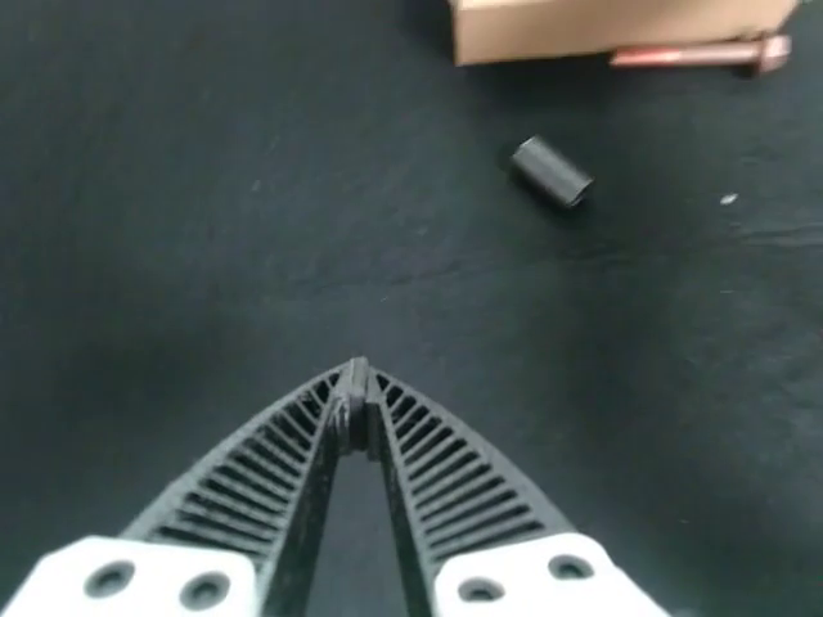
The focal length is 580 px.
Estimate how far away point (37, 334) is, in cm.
27.4
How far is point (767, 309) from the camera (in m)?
0.244
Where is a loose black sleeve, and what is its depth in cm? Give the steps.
Location: (553, 175)
Endpoints: (518, 147), (583, 198)
Size in the image = √((583 − 518)² + (198 − 147)²) = 83 px
Real size ≈ 3.7 cm
Distance = focal length × real size / size in the image = 580 × 3.7 / 83 = 25.9 cm
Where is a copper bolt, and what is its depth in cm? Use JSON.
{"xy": [701, 54], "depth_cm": 27.2}
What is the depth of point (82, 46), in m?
0.323
